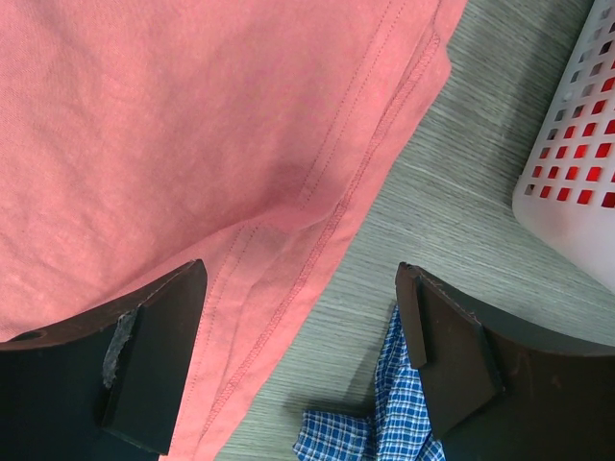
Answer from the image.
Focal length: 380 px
If someone blew on the basket @ x=564, y=191 from the side facing away from the middle of the photo, which way would it drift in the image, right or left?
=> left
Which side of the basket @ x=564, y=191 do I nudge, left or right, so it ends up farther from the middle of the image?
=> left
